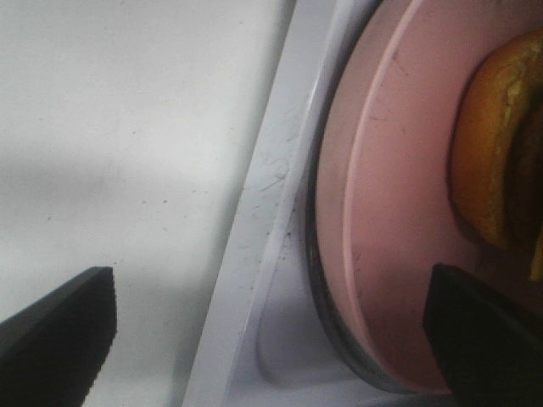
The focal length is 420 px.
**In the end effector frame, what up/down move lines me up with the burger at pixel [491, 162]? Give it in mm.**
14 mm up

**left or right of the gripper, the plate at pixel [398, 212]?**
Right

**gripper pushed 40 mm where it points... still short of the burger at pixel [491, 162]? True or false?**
True

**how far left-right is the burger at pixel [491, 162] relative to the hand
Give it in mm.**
101 mm right

